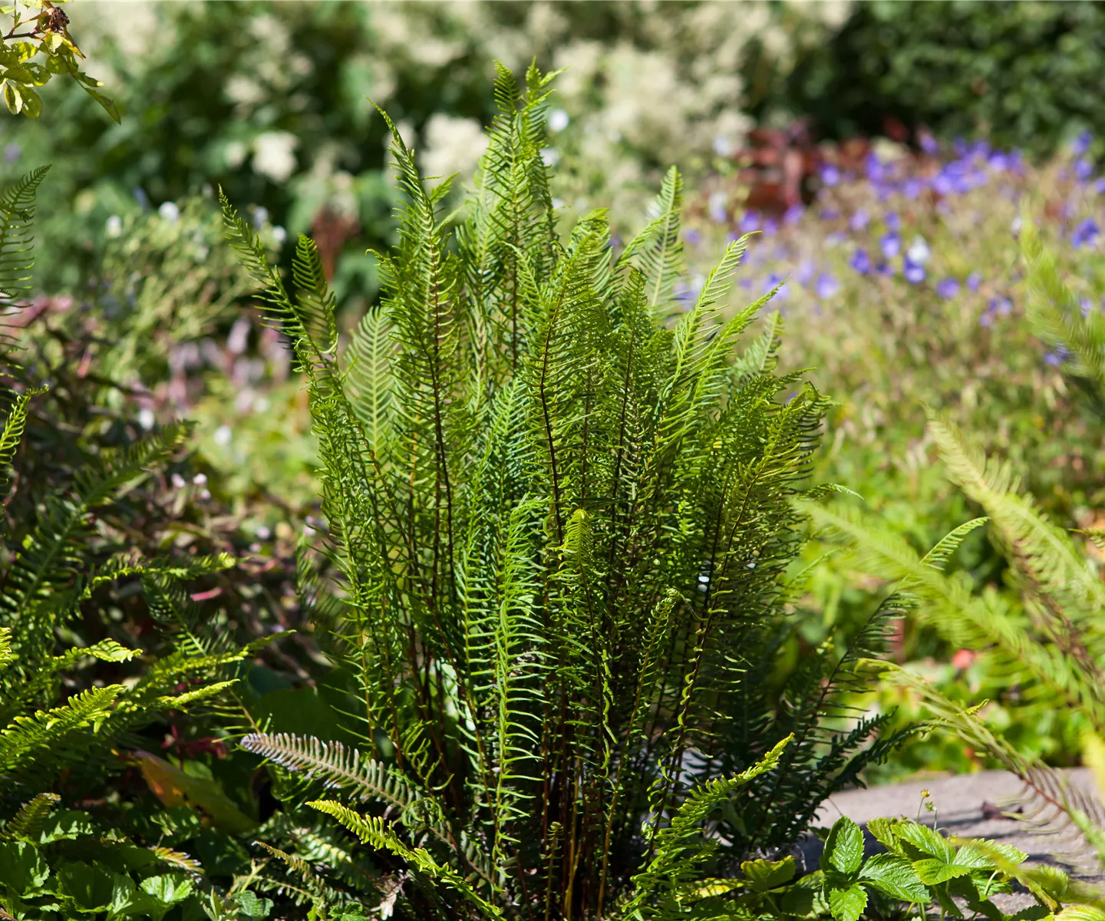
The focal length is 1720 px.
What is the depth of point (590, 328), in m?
1.068
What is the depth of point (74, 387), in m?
1.586
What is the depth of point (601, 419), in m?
1.086
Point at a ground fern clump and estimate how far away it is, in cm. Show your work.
Pixel: (550, 566)
Edges: (511, 75), (570, 911)
Size in the image = √((570 - 511)² + (911 - 75)²) = 838 px
Real size ≈ 55.6 cm
Depth = focal length × real size / size in the image = 1720 × 55.6 / 838 = 114.1 cm
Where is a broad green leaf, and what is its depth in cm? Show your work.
Pixel: (94, 887)
Edges: (57, 878), (132, 897)
Size in the image = √((132 - 57)² + (897 - 878)²) = 77 px
Real size ≈ 4.9 cm
Depth = focal length × real size / size in the image = 1720 × 4.9 / 77 = 109.5 cm
